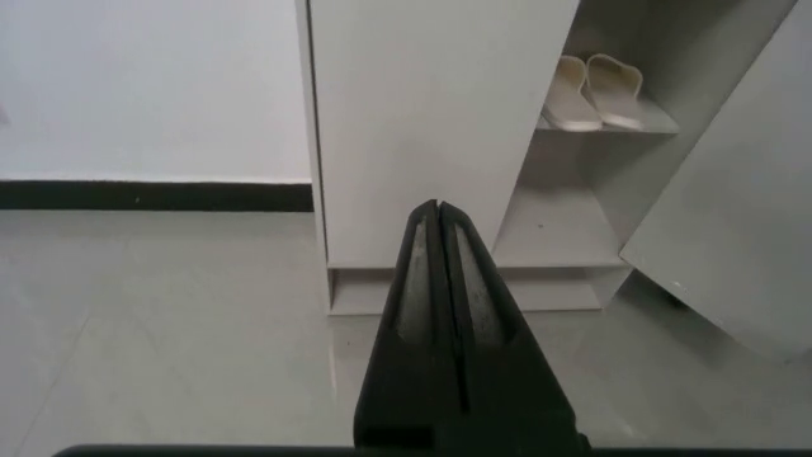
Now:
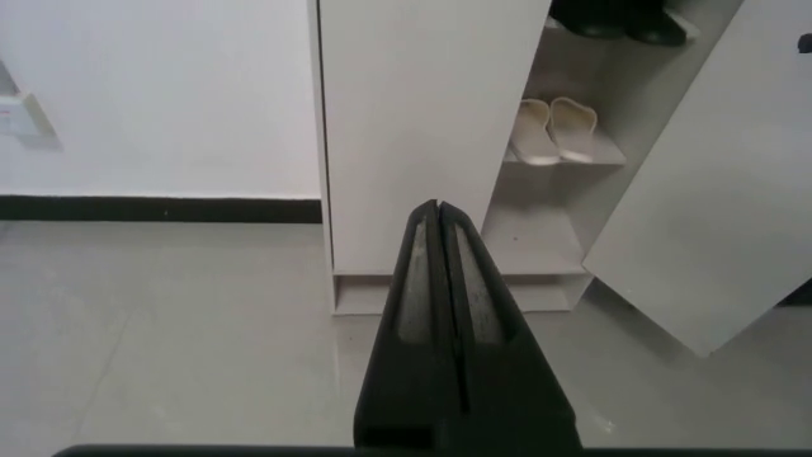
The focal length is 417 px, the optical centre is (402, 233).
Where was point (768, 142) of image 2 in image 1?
out of view
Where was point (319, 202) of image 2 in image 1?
[310, 188]
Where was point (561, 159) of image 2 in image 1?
[603, 125]
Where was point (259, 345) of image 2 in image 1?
[240, 353]
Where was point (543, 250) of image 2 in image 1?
[573, 239]
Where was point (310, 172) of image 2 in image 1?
[300, 150]
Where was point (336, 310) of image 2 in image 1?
[332, 309]
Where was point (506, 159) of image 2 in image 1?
[539, 127]
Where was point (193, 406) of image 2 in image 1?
[158, 429]
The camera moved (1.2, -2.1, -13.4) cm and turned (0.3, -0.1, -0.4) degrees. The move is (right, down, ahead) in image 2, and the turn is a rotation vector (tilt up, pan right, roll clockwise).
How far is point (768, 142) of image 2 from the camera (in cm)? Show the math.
Match in image 1: out of view, so can't triangulate
Depth ≈ 54.3 cm
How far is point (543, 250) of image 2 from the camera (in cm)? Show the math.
Match in image 1: (573, 239)
Lens distortion: small
With the camera's turn undone = (573, 239) rotated by (-0.3, 0.1, 0.4) degrees = (574, 242)
Shift in x = 574 - 543 = 31 px
Pixels from centre = 574 - 402 = 172 px
Depth = (focal length * move right - pixels from centre * move ahead) / shift = (417 * 1.2 - 172 * (-13.4)) / 31 = (500.4 - (-2304.8)) / 31 = 2805.2 / 31 = 90.5 cm
